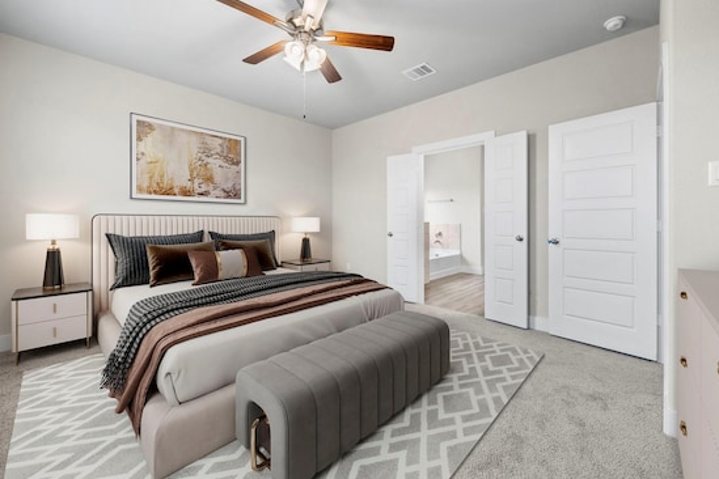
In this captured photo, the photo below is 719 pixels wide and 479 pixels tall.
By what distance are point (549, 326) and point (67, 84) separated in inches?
203

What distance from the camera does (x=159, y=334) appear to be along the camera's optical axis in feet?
5.64

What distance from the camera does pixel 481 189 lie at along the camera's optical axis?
21.8ft

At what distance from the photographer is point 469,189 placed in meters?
6.89

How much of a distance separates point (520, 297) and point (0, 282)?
478 centimetres

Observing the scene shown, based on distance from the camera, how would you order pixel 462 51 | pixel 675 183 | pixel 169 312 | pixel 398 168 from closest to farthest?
pixel 675 183, pixel 169 312, pixel 462 51, pixel 398 168

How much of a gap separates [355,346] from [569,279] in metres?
2.37

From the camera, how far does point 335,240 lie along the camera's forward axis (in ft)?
17.9

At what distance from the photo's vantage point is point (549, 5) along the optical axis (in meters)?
2.30

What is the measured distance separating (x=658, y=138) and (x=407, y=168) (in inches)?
100

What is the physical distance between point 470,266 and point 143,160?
5991 mm

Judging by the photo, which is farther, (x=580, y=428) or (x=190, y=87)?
(x=190, y=87)

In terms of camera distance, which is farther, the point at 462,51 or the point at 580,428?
the point at 462,51

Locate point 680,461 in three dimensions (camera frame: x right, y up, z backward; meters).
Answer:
(1.48, -1.02, -1.48)

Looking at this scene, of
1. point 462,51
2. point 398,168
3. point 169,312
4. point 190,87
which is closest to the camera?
point 169,312

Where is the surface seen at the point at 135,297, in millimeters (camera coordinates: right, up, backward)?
(-1731, -445, -2561)

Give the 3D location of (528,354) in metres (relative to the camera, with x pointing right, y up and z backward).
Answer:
(1.41, -0.95, -2.68)

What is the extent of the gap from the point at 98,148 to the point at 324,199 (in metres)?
2.91

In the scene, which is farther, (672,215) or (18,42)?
(18,42)

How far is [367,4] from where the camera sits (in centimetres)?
231

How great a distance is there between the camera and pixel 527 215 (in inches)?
128

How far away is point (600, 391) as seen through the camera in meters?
2.11

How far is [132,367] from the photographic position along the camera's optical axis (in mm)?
1793
